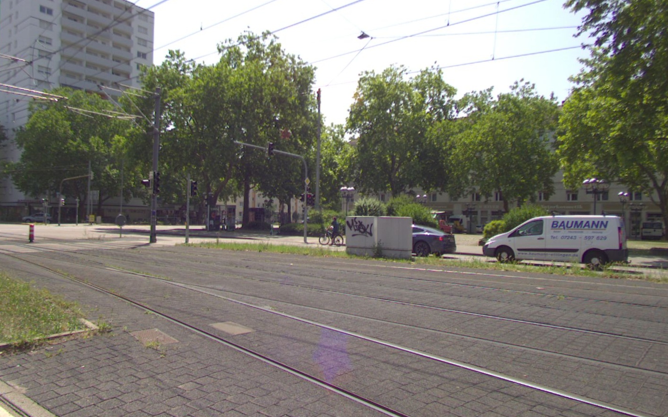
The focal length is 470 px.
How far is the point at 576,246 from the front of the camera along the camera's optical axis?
18091mm

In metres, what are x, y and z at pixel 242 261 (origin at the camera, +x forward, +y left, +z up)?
(14.59, 2.88, -1.59)

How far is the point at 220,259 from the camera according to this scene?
14631mm

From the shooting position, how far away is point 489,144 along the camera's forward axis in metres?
59.1

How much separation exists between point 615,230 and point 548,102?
43224 mm

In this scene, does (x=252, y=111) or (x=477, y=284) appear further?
(x=252, y=111)

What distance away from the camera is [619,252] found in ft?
57.1

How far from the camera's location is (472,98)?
208 feet

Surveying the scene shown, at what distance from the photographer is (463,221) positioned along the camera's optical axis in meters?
69.2

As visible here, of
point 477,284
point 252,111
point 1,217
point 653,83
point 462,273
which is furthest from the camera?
point 1,217

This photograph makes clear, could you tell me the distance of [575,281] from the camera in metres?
12.2

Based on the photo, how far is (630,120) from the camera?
1001 inches

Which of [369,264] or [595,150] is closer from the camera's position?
[369,264]

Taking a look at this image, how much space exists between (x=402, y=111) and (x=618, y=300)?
59.8 metres

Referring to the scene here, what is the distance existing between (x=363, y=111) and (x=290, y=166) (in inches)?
896

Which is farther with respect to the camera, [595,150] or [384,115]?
[384,115]

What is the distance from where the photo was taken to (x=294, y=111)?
44.5 m

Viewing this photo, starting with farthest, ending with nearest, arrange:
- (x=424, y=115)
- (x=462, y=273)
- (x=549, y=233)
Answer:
(x=424, y=115) → (x=549, y=233) → (x=462, y=273)

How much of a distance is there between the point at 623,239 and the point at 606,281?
5.94m

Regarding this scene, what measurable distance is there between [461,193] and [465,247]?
45517 millimetres

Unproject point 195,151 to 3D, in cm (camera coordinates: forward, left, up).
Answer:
(4601, 1389, 559)

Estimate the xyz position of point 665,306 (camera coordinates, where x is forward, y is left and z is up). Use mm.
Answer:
(8720, -5545, -1600)

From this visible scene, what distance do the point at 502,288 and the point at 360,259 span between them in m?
6.32
